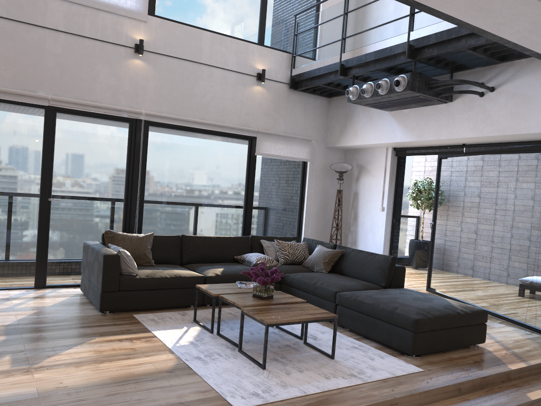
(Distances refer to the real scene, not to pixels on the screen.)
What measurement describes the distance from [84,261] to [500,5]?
4504 millimetres

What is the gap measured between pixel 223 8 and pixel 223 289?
12.9 ft

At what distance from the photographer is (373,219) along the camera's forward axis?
22.5 ft

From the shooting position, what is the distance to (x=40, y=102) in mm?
5093

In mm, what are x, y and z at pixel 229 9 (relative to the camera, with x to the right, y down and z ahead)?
(-550, -2693, 6297)

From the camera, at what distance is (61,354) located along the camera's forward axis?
3.37 meters

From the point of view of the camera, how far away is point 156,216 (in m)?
5.98

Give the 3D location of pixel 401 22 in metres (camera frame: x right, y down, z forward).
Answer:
(1.42, -2.03, 5.07)

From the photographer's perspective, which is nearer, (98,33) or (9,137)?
(9,137)

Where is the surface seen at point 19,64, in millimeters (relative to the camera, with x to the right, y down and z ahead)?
(-2663, -1544, 4977)

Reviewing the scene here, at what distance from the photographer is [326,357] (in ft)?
12.2

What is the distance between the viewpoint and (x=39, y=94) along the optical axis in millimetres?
5057

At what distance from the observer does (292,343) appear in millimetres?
4005

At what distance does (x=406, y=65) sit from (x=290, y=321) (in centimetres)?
338

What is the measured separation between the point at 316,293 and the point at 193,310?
130cm

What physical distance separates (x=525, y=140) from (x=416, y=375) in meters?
3.06

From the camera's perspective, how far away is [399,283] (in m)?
5.14

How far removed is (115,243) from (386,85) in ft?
11.2

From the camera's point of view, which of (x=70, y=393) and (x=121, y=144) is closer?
(x=70, y=393)

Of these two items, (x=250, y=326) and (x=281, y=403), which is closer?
(x=281, y=403)

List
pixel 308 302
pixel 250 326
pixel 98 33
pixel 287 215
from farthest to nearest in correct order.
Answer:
pixel 287 215, pixel 98 33, pixel 308 302, pixel 250 326

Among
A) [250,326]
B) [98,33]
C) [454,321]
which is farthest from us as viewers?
[98,33]

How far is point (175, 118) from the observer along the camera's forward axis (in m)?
5.89
